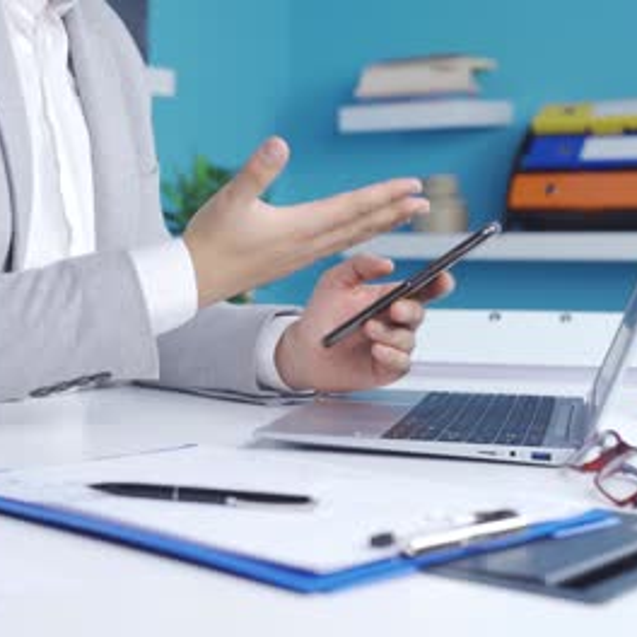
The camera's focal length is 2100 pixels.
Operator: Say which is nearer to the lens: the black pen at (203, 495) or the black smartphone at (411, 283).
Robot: The black pen
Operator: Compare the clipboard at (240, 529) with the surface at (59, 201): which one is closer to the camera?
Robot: The clipboard at (240, 529)
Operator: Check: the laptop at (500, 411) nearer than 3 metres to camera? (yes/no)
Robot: Yes
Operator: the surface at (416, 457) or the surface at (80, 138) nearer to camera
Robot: The surface at (416, 457)
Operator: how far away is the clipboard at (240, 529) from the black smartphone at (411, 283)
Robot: 0.48 metres
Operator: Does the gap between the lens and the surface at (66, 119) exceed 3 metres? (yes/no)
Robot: No
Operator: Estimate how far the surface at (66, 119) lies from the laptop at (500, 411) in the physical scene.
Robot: 0.59 metres
